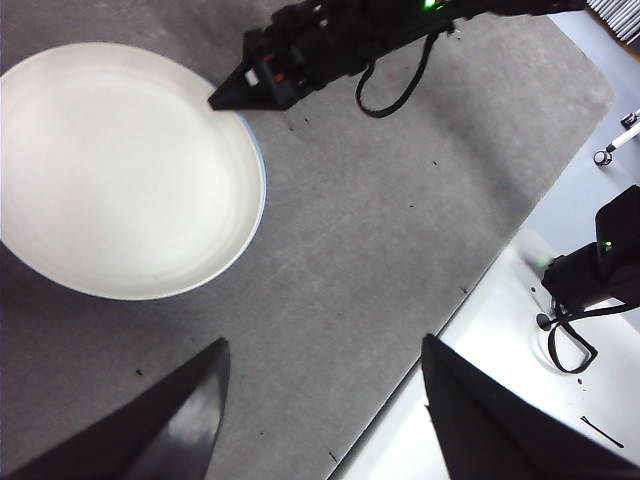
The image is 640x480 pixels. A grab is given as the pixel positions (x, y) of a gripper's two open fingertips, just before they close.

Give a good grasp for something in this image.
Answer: [[395, 62], [429, 89]]

